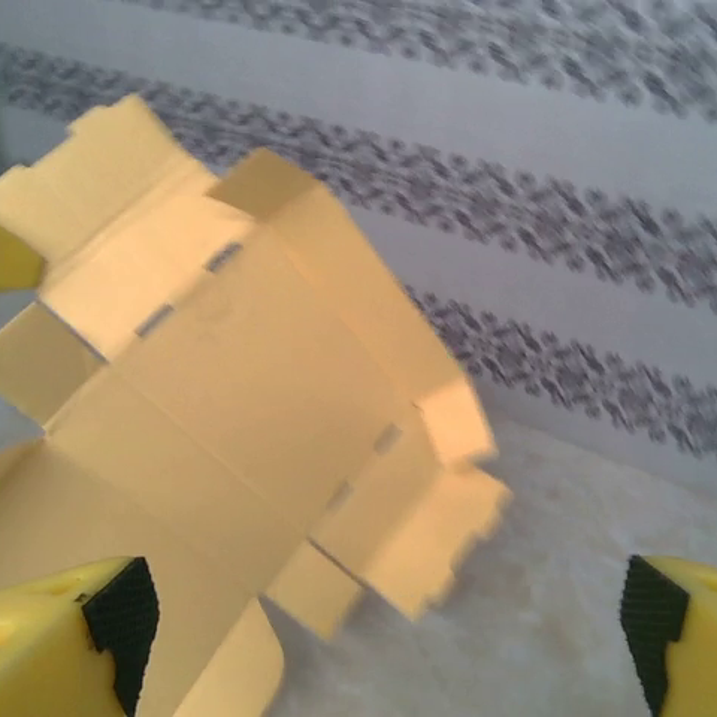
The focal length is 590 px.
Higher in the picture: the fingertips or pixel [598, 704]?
In the picture, the fingertips appear higher than pixel [598, 704].
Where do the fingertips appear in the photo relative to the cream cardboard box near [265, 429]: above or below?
In the photo, the fingertips are below the cream cardboard box near [265, 429].
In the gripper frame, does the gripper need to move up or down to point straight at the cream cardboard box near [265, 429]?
For pointing at the cream cardboard box near [265, 429], the required vertical shift in the tool frame is down.
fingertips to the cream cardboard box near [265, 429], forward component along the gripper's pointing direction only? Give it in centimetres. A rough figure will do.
The fingertips would come level with the cream cardboard box after a forward move of 19 centimetres.
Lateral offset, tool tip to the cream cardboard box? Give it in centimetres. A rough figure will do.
The side-to-side move that centers the gripper on the cream cardboard box is 6 centimetres to the left.
